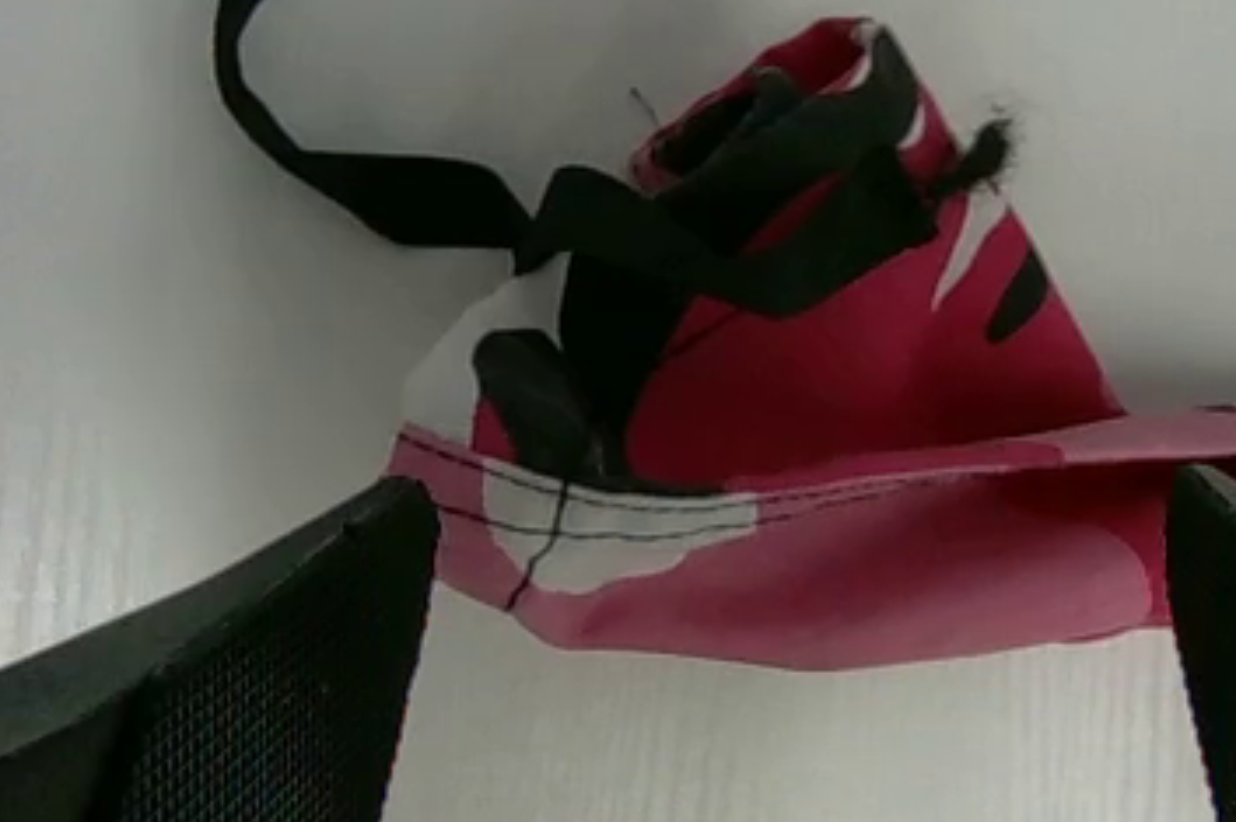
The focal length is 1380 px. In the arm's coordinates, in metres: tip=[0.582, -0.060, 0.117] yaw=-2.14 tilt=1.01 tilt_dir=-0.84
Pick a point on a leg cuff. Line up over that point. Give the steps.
Leg cuff: pixel (747, 327)
Going straight down, the gripper lands at: (693, 492)
Error right in the picture ≈ 0.015 m
Error up in the picture ≈ 0.024 m
Picture right, in the arm's axes = (cos(yaw), sin(yaw)) = (cos(-2.14), sin(-2.14)) = (-0.539, -0.842)
Picture up, in the arm's axes = (-sin(yaw), cos(yaw)) = (0.842, -0.539)
Move = error right × picture right + error up × picture up = 0.015 × (-0.539, -0.842) + 0.024 × (0.842, -0.539) = (0.012, -0.026) m
Target = tip + move = (0.582, -0.060) + (0.012, -0.026) = (0.594, -0.086) m
Distance to move = √(0.012² + (-0.026)²) = 0.029 m
Lined up already (within 0.02 m)? 0.029 ≥ 0.02, so no
